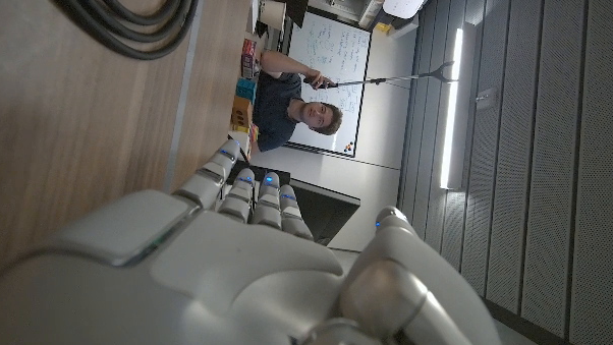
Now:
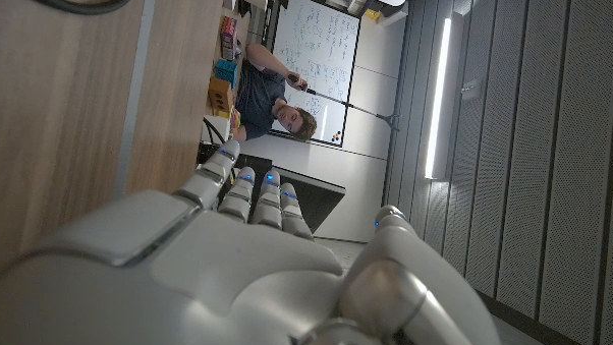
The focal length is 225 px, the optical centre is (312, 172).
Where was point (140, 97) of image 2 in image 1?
[182, 121]
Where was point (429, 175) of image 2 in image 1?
[444, 185]
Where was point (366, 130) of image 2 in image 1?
[378, 141]
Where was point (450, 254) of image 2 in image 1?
[469, 266]
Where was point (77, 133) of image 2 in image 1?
[140, 156]
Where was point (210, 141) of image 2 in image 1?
hidden
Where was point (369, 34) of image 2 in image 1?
[380, 46]
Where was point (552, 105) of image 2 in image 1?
[573, 112]
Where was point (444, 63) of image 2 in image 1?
[457, 73]
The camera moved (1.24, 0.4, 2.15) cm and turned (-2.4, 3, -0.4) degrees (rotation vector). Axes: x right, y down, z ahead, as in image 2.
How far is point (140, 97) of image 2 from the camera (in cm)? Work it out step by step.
In image 1: (182, 121)
Lens distortion: small
Without the rotation = (182, 121) rotated by (2.4, -3, 0.4) degrees = (165, 108)
Parallax in x = 165 - 140 = 25 px
Pixels from centre = 165 - 312 = -147 px
Depth = (focal length · move right - pixels from centre · move ahead) / parallax = (225 · 1.24 - (-147) · 2.15) / 25 = (279 - (-316.05)) / 25 = 595.05 / 25 = 23.8 cm
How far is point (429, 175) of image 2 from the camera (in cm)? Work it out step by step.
In image 1: (444, 185)
Lens distortion: small
Without the rotation = (444, 185) rotated by (2.4, -3, 0.4) degrees = (428, 176)
Parallax in x = 428 - 429 = -1 px, too small to triangulate
Estimated depth ≈ 182.7 cm
